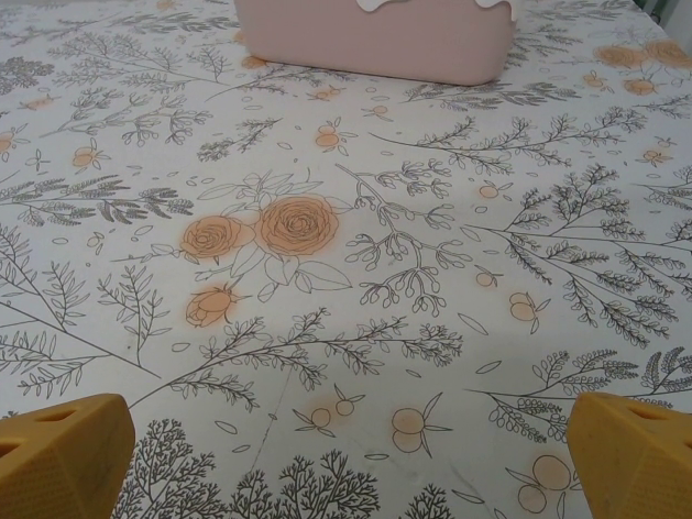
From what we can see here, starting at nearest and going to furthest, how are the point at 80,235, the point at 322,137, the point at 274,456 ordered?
the point at 274,456, the point at 80,235, the point at 322,137

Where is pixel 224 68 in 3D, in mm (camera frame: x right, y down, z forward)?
(-84, -133, 300)

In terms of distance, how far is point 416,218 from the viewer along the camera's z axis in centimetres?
20.8

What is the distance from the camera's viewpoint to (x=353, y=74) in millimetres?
289

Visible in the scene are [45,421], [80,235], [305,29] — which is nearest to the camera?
[45,421]

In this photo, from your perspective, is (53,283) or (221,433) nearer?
(221,433)

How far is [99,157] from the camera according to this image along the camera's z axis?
24.5 cm

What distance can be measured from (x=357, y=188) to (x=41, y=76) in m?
0.252

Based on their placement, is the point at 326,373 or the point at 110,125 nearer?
the point at 326,373

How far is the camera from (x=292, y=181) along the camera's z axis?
0.227 metres

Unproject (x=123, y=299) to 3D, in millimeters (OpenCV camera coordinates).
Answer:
(-95, 17, 185)

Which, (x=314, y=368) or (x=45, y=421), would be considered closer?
(x=45, y=421)

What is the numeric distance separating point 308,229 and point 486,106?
0.142 m

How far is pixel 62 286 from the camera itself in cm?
19.1

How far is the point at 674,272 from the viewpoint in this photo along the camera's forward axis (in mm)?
184

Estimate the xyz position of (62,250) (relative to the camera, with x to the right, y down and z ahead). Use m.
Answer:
(-0.134, -0.004, 0.204)

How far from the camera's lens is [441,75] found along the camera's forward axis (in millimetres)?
269

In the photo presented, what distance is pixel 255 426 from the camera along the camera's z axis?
0.151m

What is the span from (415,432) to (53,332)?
0.150m

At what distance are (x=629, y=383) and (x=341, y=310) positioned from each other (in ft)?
0.361

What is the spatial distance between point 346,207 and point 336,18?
0.416 ft

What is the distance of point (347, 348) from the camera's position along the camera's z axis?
168mm

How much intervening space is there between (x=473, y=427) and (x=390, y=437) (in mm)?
29
